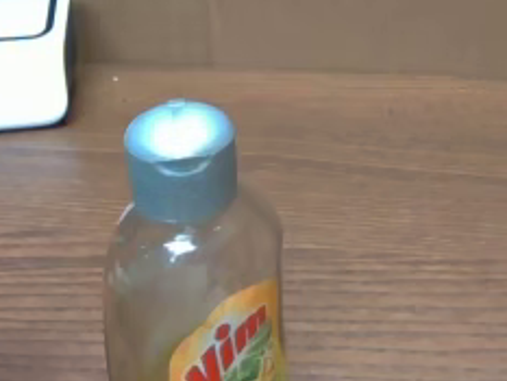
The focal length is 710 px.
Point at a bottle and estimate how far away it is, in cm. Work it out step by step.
Location: (194, 308)
Edge pixels: (106, 303), (279, 294)
Size in pixels = √((279 - 106)² + (303 - 294)²) = 173 px
True size ≈ 5.4 cm
Distance = focal length · true size / size in pixels = 710 · 5.4 / 173 = 22.2 cm
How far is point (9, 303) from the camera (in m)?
0.364
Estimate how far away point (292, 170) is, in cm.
48.5
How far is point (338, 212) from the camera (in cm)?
44.2
